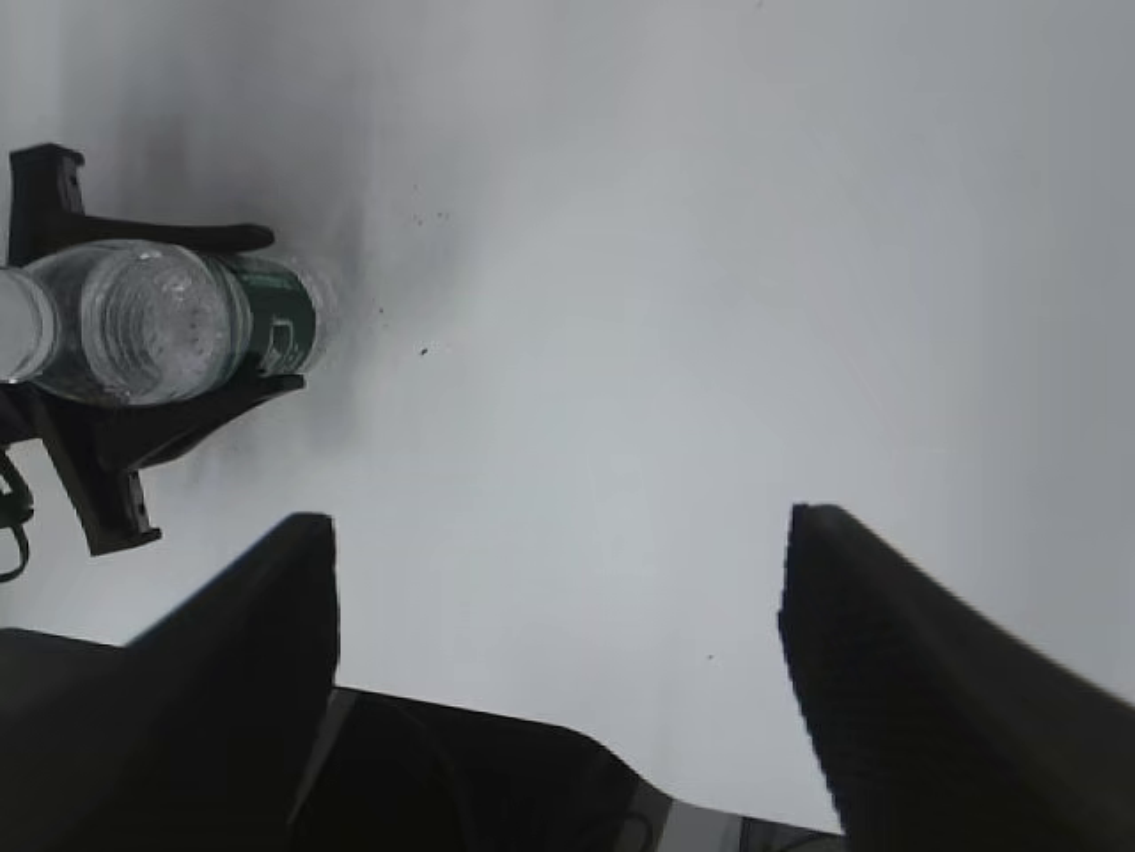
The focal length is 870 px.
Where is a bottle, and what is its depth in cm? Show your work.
Position in the image: (112, 323)
Edge pixels: (167, 245), (167, 402)
Size in the image = 402 − 245 = 157 px
Real size ≈ 5.2 cm
Distance = focal length × real size / size in the image = 870 × 5.2 / 157 = 28.8 cm
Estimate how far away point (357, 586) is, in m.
0.41
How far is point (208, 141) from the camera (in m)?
0.40
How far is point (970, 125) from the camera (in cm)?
31.7
